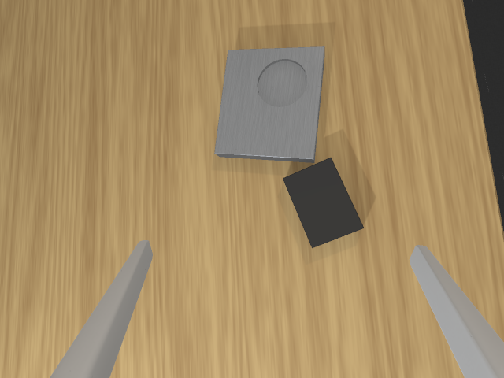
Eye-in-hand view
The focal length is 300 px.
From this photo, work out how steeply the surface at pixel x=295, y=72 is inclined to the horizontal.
0 deg
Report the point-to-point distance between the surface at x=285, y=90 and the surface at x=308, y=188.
9.4 centimeters
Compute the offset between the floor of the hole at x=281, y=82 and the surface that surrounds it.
0.4 centimeters
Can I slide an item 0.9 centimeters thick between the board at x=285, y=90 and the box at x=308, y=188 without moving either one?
No
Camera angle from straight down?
16 deg
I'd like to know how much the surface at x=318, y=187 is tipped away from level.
0 deg
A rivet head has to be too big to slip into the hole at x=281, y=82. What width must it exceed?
4.6 centimeters
